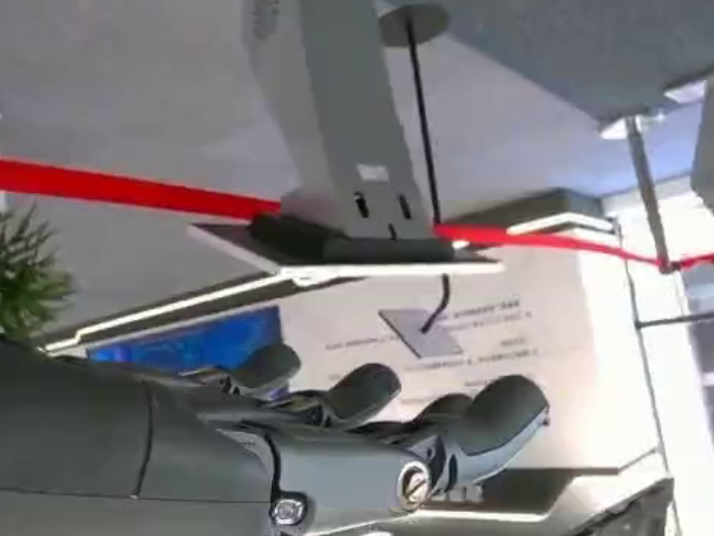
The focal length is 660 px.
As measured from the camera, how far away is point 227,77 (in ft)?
8.591

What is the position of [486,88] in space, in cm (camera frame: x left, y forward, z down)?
(-61.9, 310.7, -86.0)

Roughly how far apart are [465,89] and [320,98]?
6.958ft

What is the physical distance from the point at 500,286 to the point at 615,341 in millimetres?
1016

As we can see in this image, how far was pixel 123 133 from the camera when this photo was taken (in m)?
3.024

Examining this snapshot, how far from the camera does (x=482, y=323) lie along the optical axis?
5665mm

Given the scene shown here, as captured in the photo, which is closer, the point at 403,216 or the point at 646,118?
the point at 403,216

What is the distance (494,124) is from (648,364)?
299.1cm

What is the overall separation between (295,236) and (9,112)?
6.927 feet

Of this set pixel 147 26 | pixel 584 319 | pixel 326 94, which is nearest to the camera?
pixel 326 94

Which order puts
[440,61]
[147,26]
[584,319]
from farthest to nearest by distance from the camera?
[584,319], [440,61], [147,26]

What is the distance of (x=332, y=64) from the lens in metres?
1.180

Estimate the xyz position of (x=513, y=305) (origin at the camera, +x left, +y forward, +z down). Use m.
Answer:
(-1.317, 5.545, 0.314)

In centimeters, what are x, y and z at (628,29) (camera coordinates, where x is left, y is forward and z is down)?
(-111.5, 266.4, -98.2)

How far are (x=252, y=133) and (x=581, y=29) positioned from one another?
62.81 inches

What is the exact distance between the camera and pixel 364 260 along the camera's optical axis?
3.438ft

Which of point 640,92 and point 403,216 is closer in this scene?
point 403,216

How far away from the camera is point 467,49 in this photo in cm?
266.8

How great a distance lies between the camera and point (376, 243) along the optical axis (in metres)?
1.100

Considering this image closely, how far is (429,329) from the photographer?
2320 mm

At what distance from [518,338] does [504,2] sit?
3625 millimetres

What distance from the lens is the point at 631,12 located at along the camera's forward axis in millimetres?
2530
